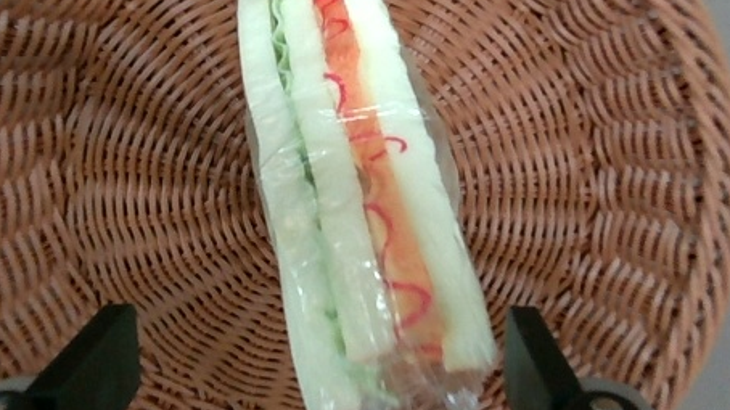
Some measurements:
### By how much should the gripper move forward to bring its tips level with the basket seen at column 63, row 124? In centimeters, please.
About 9.6 centimeters along the axis.

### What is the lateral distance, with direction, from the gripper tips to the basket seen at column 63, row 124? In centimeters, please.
Estimate: 11.3 centimeters to the left.

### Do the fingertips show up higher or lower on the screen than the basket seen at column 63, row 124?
In the photo, the fingertips appear lower than the basket seen at column 63, row 124.

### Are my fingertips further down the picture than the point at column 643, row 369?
No.

